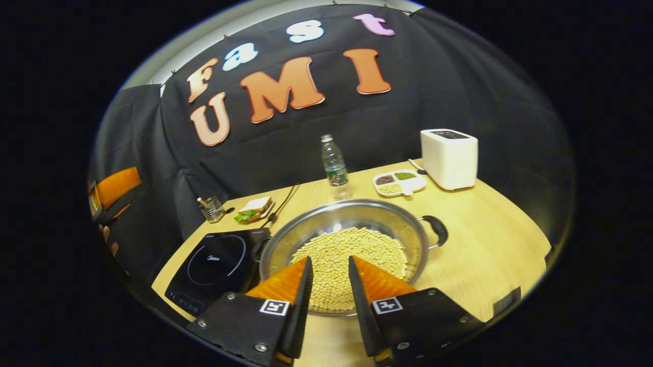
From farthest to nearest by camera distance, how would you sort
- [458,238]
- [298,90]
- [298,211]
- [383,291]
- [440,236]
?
1. [298,90]
2. [298,211]
3. [458,238]
4. [440,236]
5. [383,291]

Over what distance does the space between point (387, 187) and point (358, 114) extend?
404 mm

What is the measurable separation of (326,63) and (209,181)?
952mm

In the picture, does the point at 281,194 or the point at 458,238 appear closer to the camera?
the point at 458,238

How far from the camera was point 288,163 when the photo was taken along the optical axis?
2.447 ft

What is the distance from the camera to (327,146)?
0.439m

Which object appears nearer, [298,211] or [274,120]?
[298,211]

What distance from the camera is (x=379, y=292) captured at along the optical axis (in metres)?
0.081

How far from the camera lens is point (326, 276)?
0.235m

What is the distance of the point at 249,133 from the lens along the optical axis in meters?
0.676

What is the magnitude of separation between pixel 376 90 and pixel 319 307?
81.5 cm

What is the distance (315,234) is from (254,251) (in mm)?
137

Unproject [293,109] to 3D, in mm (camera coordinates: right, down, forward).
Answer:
(-150, -388, 628)

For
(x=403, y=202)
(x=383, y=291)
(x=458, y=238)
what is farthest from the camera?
(x=403, y=202)

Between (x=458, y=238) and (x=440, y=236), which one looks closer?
(x=440, y=236)

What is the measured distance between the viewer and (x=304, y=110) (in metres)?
0.631

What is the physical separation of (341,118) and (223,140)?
60.4cm

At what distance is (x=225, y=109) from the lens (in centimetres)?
60.7

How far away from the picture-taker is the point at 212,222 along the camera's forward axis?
530 mm

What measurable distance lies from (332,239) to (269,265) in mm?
143

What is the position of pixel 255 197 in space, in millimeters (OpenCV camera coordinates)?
(-342, 54, 715)

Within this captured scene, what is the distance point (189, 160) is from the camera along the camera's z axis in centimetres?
70.8

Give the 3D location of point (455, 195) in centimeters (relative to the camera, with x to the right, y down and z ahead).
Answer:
(33.8, 2.5, 33.4)
